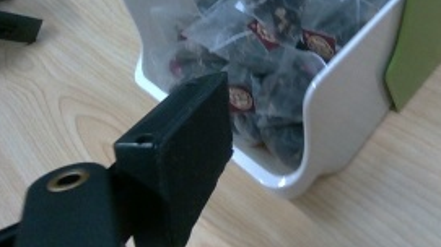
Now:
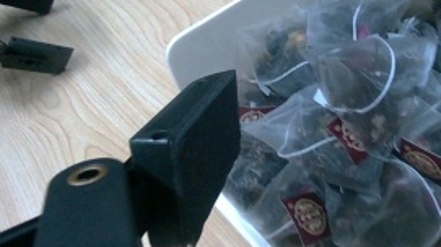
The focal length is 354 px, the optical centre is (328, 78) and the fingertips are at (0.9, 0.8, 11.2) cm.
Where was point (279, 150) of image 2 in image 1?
[210, 47]
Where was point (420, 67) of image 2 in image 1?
out of view
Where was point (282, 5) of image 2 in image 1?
out of view
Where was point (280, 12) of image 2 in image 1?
out of view
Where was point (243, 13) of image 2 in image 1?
out of view
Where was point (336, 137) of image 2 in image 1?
[252, 31]
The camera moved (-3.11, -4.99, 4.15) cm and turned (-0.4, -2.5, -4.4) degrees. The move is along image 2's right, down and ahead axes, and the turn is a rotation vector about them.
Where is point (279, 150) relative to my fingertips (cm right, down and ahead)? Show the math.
In image 1: (210, 47)
Lens distortion: small
With the camera's turn undone = (210, 47) rotated by (0.4, 2.5, 4.4) degrees = (230, 37)
Disparity in y = 37 - 150 = -113 px
Pixels from centre = 37 - 78 = -41 px
Depth = (focal length * move down - pixels from centre * move ahead) / disparity = (354 * (-4.99) - (-41) * 4.15) / (-113) = (-1766.46 - (-170.15)) / (-113) = -1596.31 / (-113) = 14.1 cm
Right of the camera = (x - centre x) * depth / focal length = (279 - 328) * 14.1 / 354 = -2.0 cm
Down from the camera = (y - centre y) * depth / focal length = (150 - 78) * 14.1 / 354 = 2.9 cm
From the fingertips = (right, down, depth) - fingertips = (-2.0, 2.9, 14.1) - (0.9, 0.8, 11.2) = (-2.9, 2.1, 2.9) cm
Between the fingers? no
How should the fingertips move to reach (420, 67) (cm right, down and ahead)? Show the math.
In image 1: out of view, so can't triangulate
Depth by eye ≈ 14.2 cm
Right of the camera = (x - centre x) * depth / focal length = (420 - 328) * 14.2 / 354 = 3.7 cm
Down from the camera = (y - centre y) * depth / focal length = (67 - 78) * 14.2 / 354 = -0.4 cm
From the fingertips = (right, down, depth) - fingertips = (3.7, -0.4, 14.2) - (0.9, 0.8, 11.2) = (2.8, -1.2, 3.0) cm
Between the fingers? no
